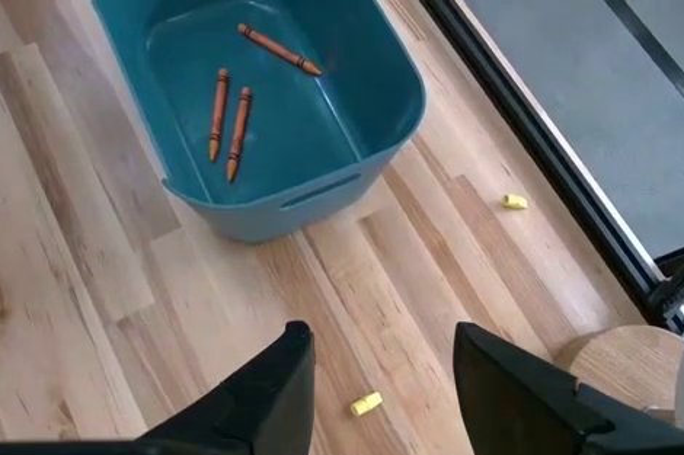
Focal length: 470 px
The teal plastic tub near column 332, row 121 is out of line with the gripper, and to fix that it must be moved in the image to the right.
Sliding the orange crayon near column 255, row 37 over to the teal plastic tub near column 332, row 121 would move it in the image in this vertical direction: down.
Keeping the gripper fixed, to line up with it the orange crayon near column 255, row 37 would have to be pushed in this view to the right.
